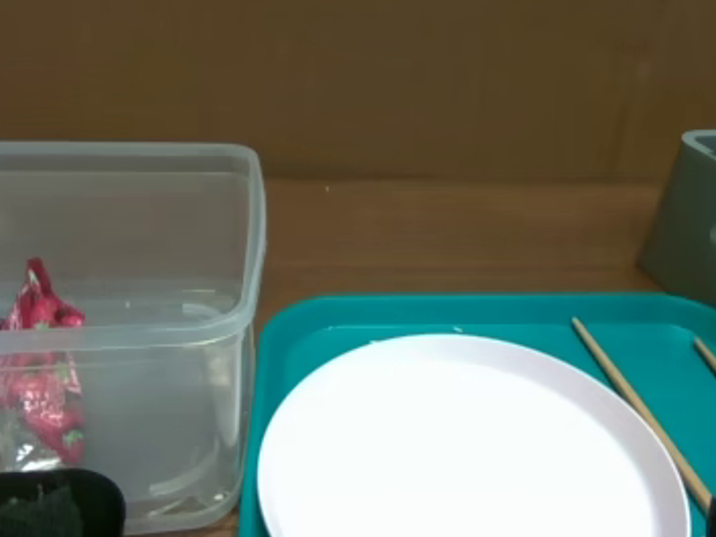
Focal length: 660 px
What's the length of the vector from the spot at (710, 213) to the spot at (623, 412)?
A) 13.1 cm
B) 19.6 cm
B

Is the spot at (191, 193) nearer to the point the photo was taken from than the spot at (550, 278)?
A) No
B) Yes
B

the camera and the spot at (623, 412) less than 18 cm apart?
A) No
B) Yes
A

